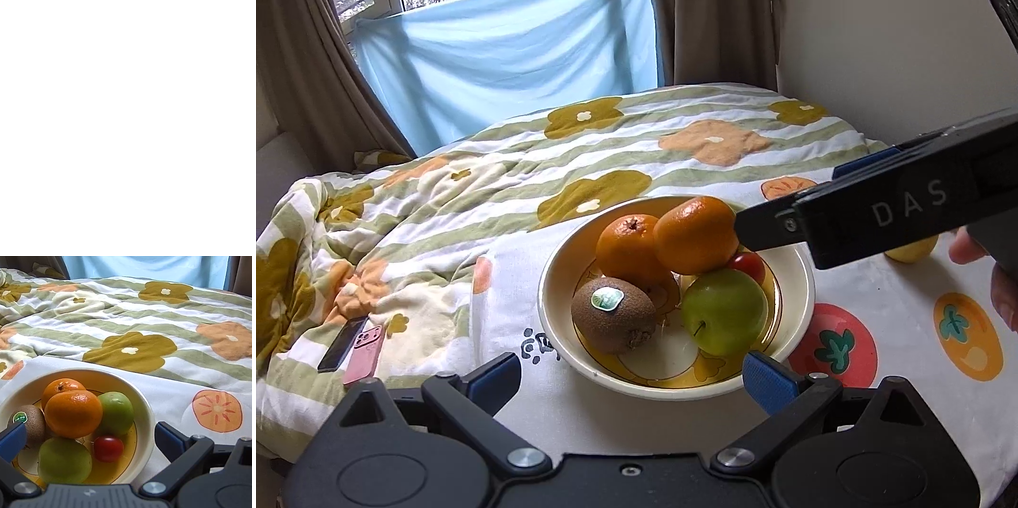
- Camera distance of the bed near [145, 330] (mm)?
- 802 mm
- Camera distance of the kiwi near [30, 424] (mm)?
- 231 mm
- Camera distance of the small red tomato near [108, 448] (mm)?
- 226 mm
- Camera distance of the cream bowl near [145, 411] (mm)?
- 262 mm
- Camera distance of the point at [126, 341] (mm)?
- 749 mm
